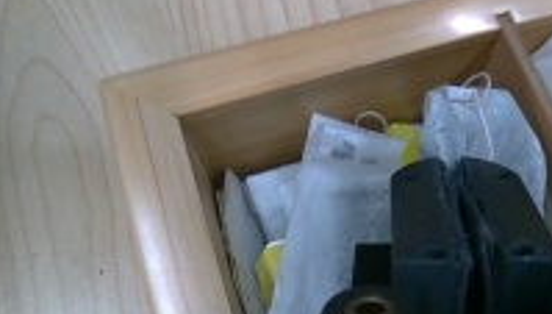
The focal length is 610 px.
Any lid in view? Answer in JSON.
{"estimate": false}

